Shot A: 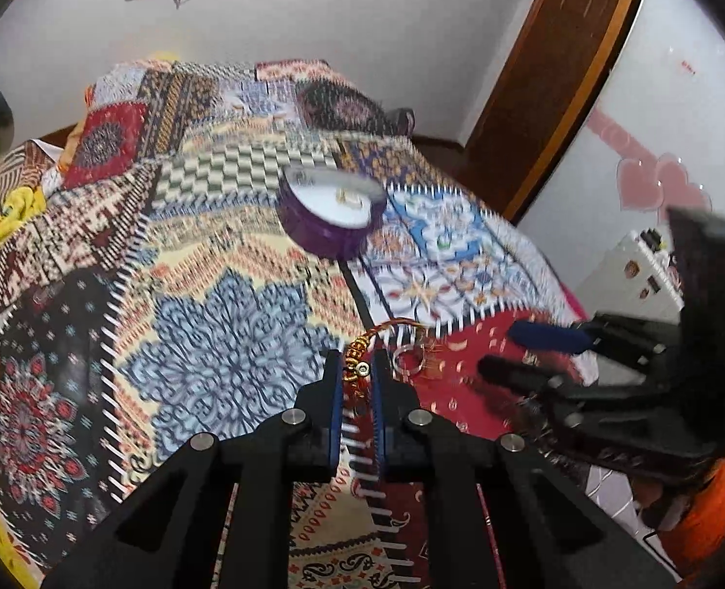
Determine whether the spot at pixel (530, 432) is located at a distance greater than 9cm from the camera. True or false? True.
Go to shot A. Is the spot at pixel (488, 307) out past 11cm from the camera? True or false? True.
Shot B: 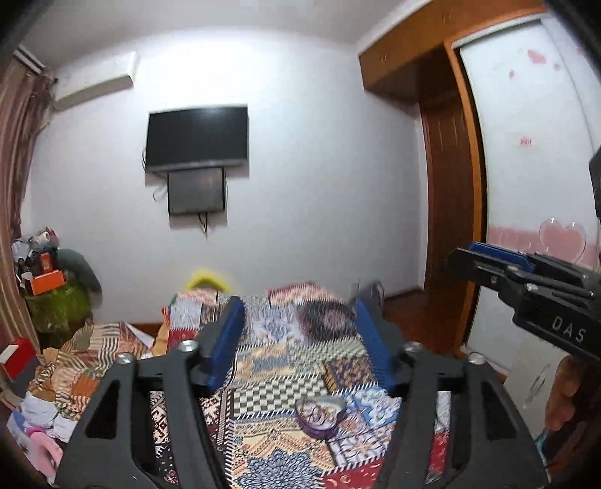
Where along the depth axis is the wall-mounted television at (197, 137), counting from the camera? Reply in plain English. I'd estimate 131.3cm.
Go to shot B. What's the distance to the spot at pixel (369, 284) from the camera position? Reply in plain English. About 186.9cm from the camera.
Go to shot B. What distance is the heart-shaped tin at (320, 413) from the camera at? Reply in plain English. It's about 34.4cm away.
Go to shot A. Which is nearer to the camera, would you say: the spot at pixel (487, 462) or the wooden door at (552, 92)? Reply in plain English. The spot at pixel (487, 462) sits closer.
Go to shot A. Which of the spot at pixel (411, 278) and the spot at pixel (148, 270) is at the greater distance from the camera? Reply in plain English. That would be the spot at pixel (411, 278).
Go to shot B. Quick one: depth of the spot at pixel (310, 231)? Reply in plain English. It's 176.2cm away.
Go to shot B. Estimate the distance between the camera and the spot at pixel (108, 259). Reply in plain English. 125.4cm or so.
